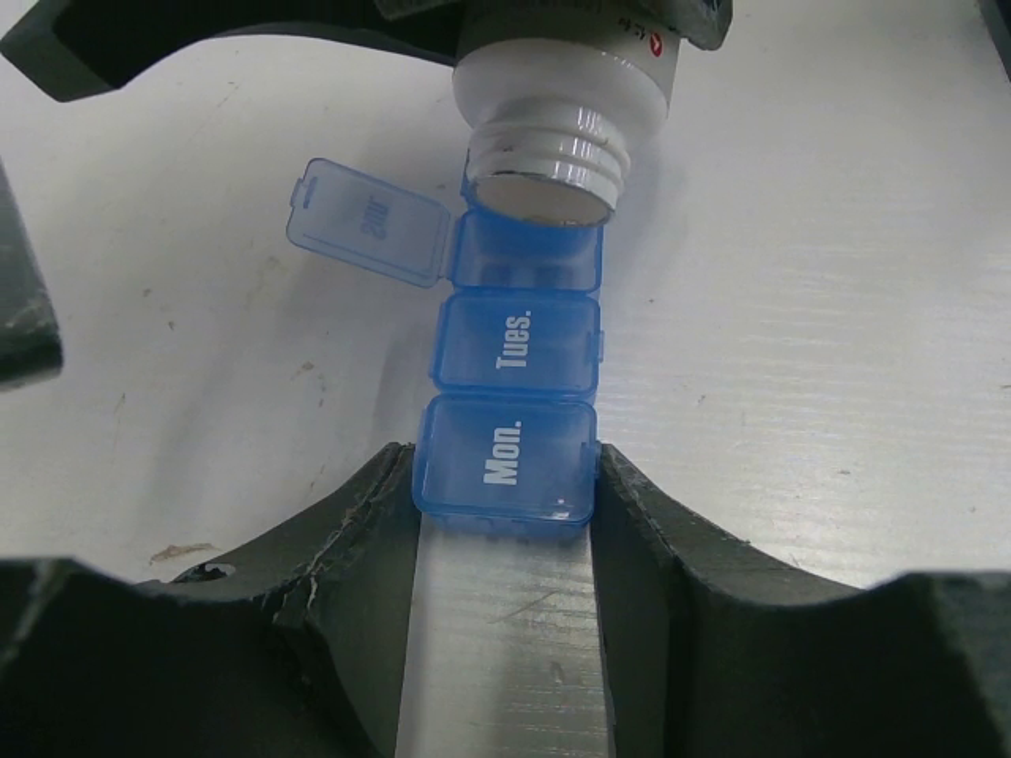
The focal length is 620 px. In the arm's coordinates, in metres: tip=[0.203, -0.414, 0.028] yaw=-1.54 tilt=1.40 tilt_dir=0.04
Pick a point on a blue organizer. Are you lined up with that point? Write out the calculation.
Blue organizer: pixel (507, 441)
Where the gripper would land if lowered straight down: (506, 460)
Offset right in the picture ~ 0.002 m
Offset up in the picture ~ -0.002 m
Picture right, in the arm's axes = (cos(yaw), sin(yaw)) = (cos(-1.54), sin(-1.54)) = (0.031, -1.000)
Picture up, in the arm's axes = (-sin(yaw), cos(yaw)) = (1.000, 0.031)
Move = offset right * picture right + offset up * picture up = 0.002 * (0.031, -1.000) + (-0.002) * (1.000, 0.031) = (-0.002, -0.002) m
Target = tip + move = (0.203, -0.414) + (-0.002, -0.002) = (0.201, -0.416) m
Length of the move = sqrt((-0.002)**2 + (-0.002)**2) = 0.003 m
Lined up (within 0.02 m)? 0.003 < 0.02, so yes
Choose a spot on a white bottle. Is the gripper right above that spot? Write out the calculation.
White bottle: pixel (563, 82)
Where the gripper would land if lowered straight down: (506, 460)
Offset right in the picture ~ 0.017 m
Offset up in the picture ~ 0.059 m
Picture right, in the arm's axes = (cos(yaw), sin(yaw)) = (cos(-1.54), sin(-1.54)) = (0.031, -1.000)
Picture up, in the arm's axes = (-sin(yaw), cos(yaw)) = (1.000, 0.031)
Move = offset right * picture right + offset up * picture up = 0.017 * (0.031, -1.000) + 0.059 * (1.000, 0.031) = (0.060, -0.015) m
Target = tip + move = (0.203, -0.414) + (0.060, -0.015) = (0.263, -0.429) m
Length of the move = sqrt(0.060**2 + (-0.015)**2) = 0.062 m
Lined up (within 0.02 m)? 0.062 >= 0.02, so no
